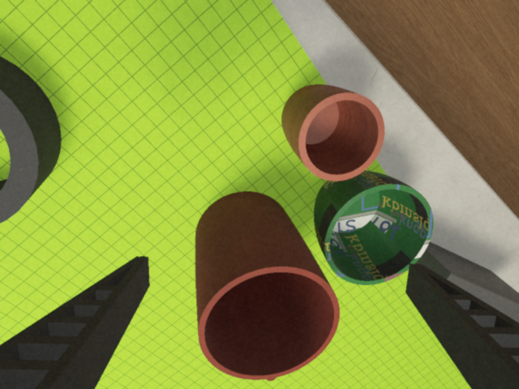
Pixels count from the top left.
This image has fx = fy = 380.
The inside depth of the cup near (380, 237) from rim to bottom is 2.2 inches.
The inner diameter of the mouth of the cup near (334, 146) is 1.9 inches.
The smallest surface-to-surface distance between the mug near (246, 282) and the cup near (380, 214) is 0.4 inches.
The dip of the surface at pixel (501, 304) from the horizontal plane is 0°.
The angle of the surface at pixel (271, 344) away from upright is 0°.
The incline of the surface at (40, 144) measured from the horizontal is 89°.
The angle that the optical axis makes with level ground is 64°.
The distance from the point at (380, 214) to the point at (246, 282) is 5.1 inches.
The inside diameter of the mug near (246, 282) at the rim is 3.1 inches.
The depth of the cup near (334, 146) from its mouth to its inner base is 2.3 inches.
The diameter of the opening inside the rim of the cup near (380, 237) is 3.0 inches.
